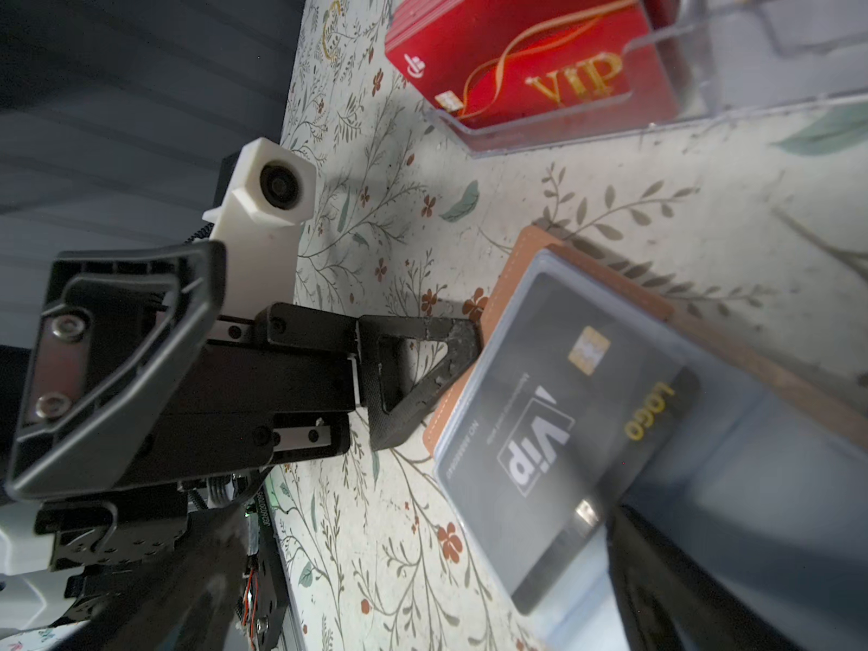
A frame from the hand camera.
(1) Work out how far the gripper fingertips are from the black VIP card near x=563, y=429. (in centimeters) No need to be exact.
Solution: 5
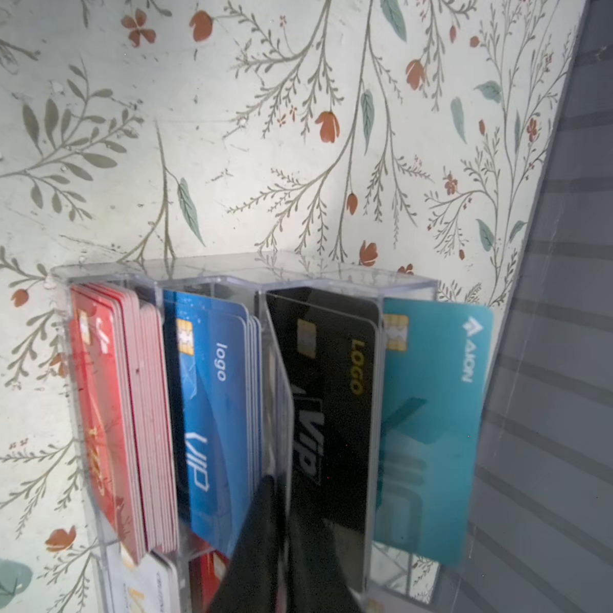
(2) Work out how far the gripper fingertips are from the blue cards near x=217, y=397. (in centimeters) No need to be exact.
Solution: 3
